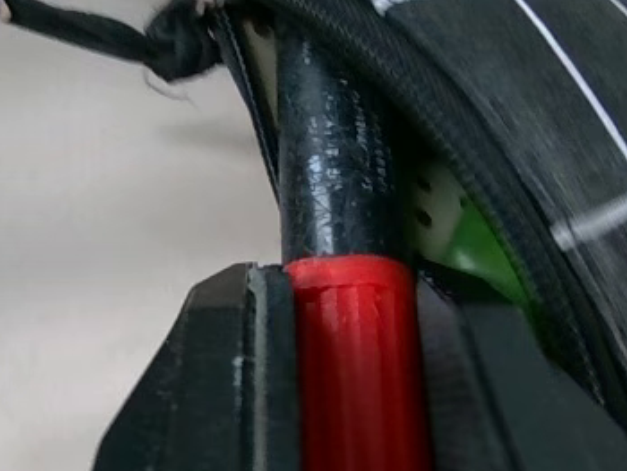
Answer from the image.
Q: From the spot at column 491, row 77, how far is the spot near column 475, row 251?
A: 3 centimeters
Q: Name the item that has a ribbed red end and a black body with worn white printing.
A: a marker
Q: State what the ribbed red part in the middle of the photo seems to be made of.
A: plastic
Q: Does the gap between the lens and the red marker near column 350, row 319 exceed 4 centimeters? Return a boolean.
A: true
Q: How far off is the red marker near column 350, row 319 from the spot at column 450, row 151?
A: 3 centimeters
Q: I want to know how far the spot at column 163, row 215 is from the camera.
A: 18 centimeters
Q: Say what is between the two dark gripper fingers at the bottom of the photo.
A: the red end of a marker
